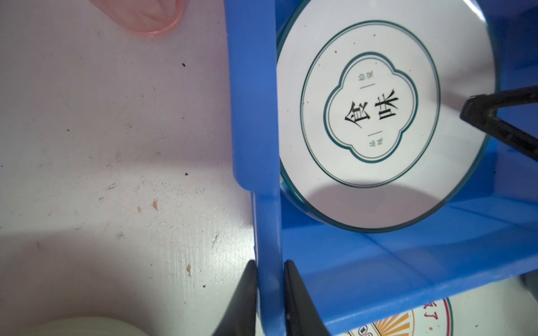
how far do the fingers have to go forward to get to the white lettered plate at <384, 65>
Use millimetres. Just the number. 113
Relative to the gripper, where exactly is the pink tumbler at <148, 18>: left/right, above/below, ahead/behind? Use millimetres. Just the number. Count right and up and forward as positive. -91, 117, 116
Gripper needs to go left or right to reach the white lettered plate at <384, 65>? right
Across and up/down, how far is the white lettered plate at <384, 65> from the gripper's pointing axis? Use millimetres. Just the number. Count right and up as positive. 97, 86
